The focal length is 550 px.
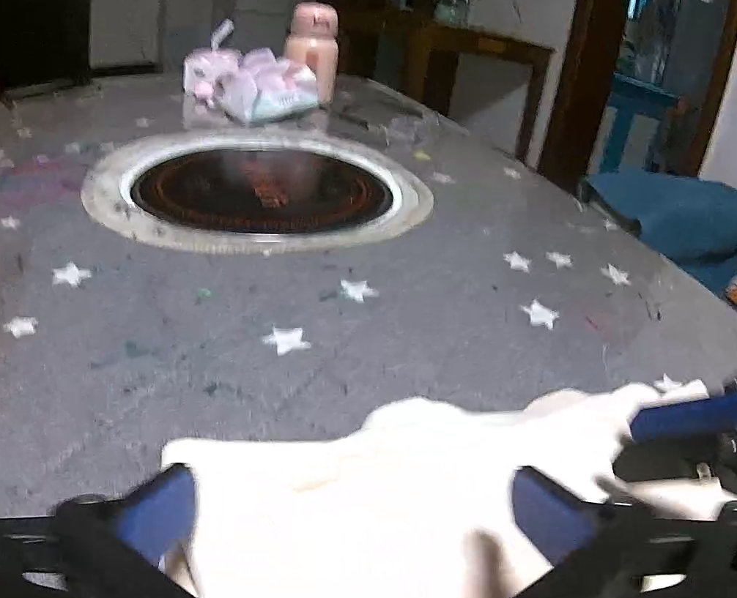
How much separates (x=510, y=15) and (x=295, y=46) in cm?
229.3

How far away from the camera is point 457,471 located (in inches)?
7.74

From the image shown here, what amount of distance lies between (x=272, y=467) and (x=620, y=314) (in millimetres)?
282

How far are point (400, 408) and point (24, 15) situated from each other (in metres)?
4.95

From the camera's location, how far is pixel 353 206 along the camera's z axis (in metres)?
0.46

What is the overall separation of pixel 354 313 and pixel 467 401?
0.09m

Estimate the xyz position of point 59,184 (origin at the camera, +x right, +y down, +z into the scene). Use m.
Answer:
(-0.277, -0.108, 0.429)

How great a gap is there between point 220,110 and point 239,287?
1.516ft

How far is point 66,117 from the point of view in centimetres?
63.1

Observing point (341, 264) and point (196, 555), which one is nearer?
point (196, 555)

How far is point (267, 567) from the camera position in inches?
5.85

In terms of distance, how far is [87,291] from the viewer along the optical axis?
29.2cm

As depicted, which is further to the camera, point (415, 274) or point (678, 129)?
point (678, 129)

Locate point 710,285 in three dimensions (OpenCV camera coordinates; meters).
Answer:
(0.900, -0.051, 1.235)

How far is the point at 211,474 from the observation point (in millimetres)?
176

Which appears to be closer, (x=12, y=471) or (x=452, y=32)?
(x=12, y=471)

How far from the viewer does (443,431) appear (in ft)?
0.70

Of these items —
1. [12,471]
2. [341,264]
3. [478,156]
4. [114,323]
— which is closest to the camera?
[12,471]

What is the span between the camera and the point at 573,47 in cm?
220.9

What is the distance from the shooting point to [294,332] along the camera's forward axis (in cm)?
28.7

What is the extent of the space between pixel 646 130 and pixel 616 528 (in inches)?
139.62

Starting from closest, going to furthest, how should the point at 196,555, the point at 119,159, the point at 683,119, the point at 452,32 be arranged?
the point at 196,555, the point at 119,159, the point at 452,32, the point at 683,119

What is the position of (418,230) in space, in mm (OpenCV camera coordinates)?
(40, -55, 428)
